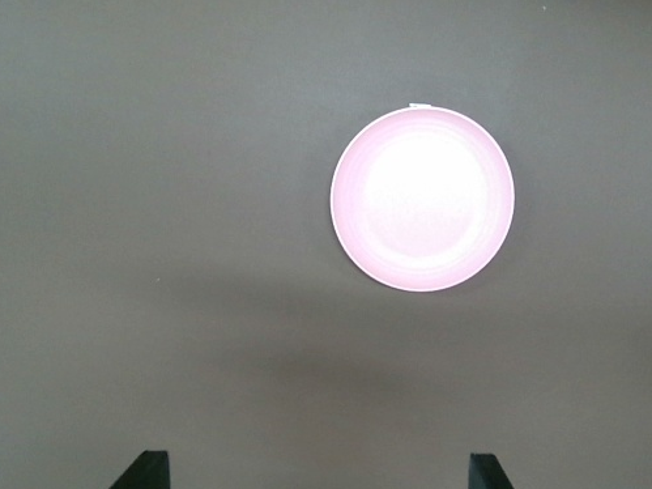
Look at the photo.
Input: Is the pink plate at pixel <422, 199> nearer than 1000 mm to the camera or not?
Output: Yes
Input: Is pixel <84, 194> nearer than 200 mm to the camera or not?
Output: No
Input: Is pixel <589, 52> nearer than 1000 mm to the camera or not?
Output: Yes
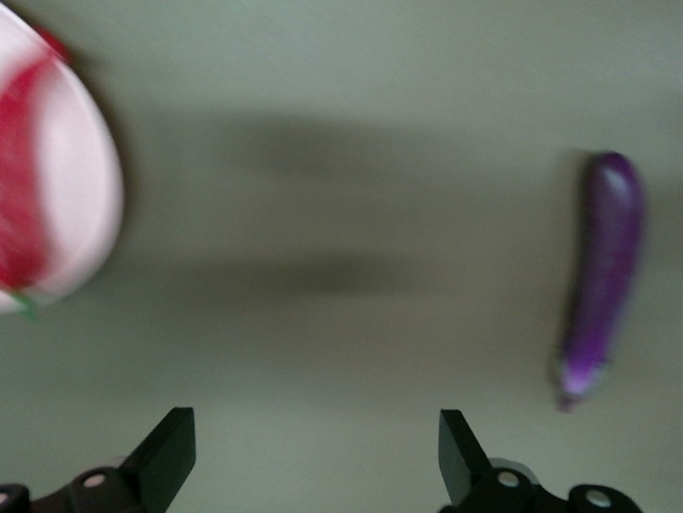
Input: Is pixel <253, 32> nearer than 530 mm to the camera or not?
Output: Yes
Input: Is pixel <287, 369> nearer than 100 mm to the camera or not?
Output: No
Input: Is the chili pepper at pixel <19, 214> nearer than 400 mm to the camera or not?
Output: Yes
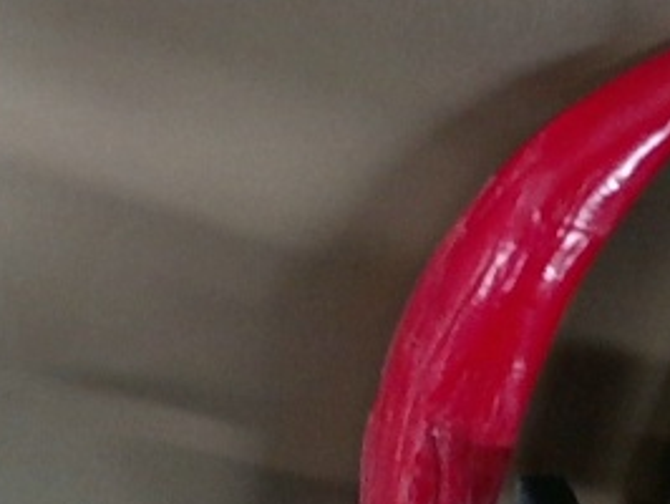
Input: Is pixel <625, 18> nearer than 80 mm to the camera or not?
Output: No
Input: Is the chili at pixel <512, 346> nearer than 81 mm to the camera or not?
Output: No
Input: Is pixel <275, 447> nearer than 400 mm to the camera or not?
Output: Yes
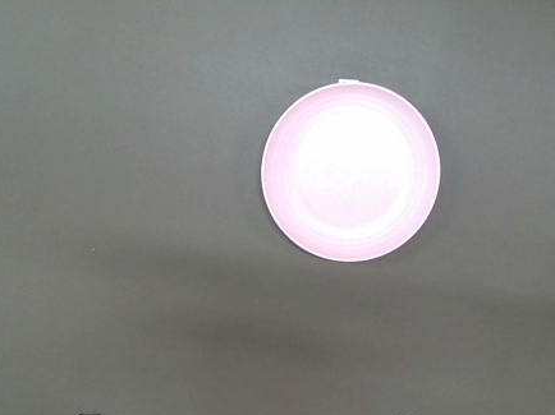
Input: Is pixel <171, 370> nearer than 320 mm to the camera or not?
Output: No
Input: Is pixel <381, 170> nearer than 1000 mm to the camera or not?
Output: Yes
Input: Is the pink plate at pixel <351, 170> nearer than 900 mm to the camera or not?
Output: Yes
